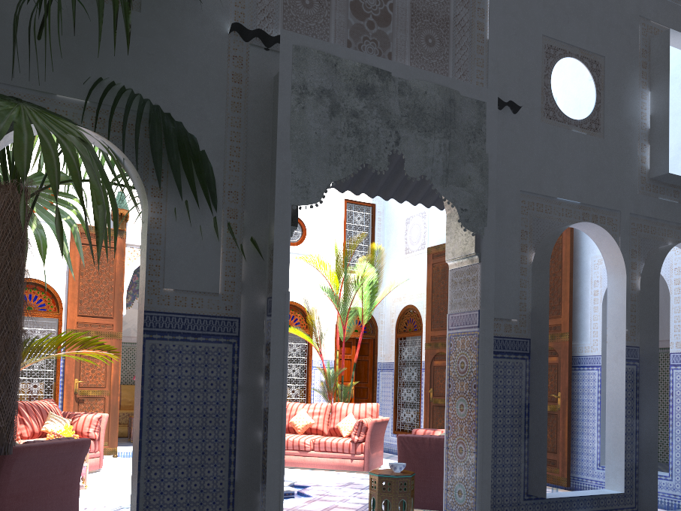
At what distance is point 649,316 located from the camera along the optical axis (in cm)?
433

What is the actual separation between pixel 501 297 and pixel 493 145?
34.0 inches

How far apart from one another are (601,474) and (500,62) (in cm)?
341

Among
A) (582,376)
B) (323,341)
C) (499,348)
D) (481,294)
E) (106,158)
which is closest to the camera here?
(106,158)

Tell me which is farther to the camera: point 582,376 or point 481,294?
point 582,376

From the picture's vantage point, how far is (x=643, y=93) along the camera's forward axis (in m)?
4.70

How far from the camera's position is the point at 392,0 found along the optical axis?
3.83m

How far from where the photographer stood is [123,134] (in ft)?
9.57

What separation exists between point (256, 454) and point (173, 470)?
0.40 metres

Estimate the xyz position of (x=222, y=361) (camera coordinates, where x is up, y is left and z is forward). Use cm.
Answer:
(-49, 55, 306)

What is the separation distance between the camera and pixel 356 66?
130 inches

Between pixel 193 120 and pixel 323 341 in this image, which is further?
pixel 323 341

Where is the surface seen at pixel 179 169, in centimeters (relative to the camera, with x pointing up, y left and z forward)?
(37, 71, 301)

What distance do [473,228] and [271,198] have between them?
41.7 inches

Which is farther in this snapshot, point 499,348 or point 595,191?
point 595,191

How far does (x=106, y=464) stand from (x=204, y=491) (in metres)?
4.18

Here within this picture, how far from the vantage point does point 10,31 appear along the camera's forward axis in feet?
9.49

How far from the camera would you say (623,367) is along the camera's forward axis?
13.3 ft

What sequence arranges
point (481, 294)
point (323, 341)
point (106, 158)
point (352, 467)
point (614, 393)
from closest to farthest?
1. point (106, 158)
2. point (481, 294)
3. point (614, 393)
4. point (352, 467)
5. point (323, 341)

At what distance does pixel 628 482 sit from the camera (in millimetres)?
4134

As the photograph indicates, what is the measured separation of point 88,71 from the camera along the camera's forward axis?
9.87 feet

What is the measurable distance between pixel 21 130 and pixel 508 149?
8.82 feet

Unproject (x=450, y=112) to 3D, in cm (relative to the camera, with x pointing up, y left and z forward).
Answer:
(72, -57, 352)
